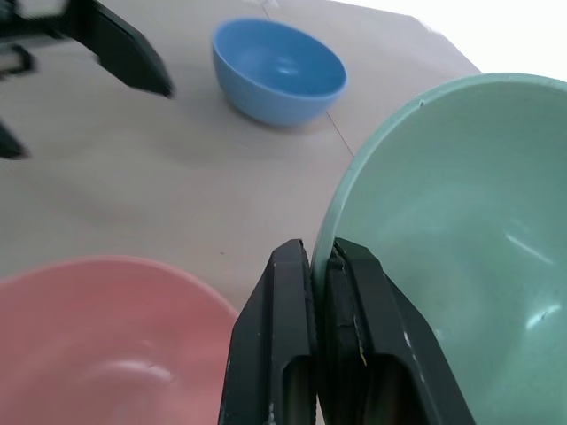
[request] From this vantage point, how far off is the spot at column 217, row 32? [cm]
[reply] 30.8
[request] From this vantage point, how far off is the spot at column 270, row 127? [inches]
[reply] 13.5
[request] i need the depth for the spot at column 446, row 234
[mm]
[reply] 126
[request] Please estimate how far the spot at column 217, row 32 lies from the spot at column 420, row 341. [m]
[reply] 0.318
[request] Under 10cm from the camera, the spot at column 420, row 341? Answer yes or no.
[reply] Yes
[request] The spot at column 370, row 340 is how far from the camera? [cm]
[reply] 5.9
